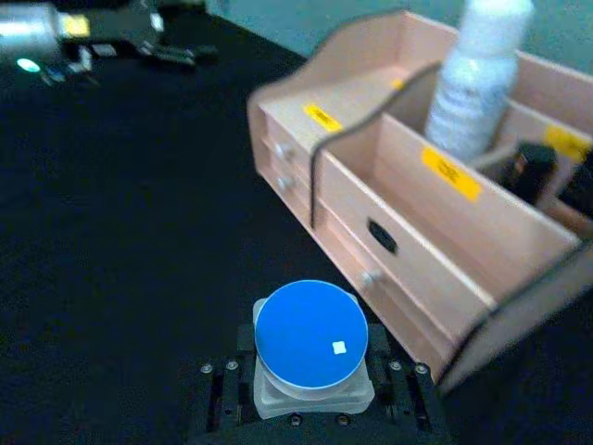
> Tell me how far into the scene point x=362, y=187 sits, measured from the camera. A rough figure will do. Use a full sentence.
The camera is separated from point x=362, y=187 by 25 centimetres.
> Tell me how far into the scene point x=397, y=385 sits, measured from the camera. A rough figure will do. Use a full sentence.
The camera is separated from point x=397, y=385 by 13 centimetres.
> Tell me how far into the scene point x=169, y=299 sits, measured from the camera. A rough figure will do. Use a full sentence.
The camera is separated from point x=169, y=299 by 30 centimetres.
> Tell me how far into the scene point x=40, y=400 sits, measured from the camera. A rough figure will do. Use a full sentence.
The camera is separated from point x=40, y=400 by 24 centimetres.
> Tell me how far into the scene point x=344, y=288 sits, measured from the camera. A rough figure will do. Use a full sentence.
The camera is separated from point x=344, y=288 by 30 centimetres.
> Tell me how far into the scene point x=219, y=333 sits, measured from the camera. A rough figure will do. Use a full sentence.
The camera is separated from point x=219, y=333 by 28 centimetres.
